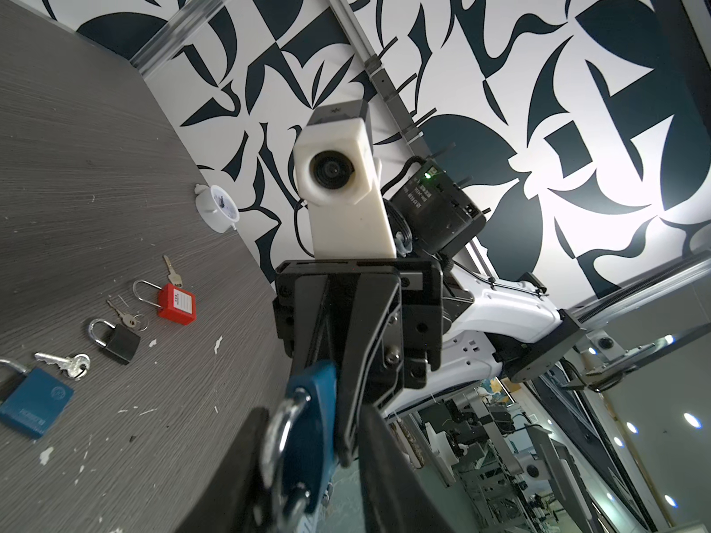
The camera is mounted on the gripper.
In a mirror-image copy of the picture, is the loose silver keys at (65, 362) farther left than the red padlock at (177, 304)?

no

Would a camera move just long enough to touch the red padlock at (177, 304) be too short to touch the loose silver keys at (65, 362)?

no

Which direction, right or left, would a camera pan that heads toward the loose silver keys at (65, 362)?

left

To get the red padlock at (177, 304) out of the picture by the shortest sideways route, do I slide it left or right?

left

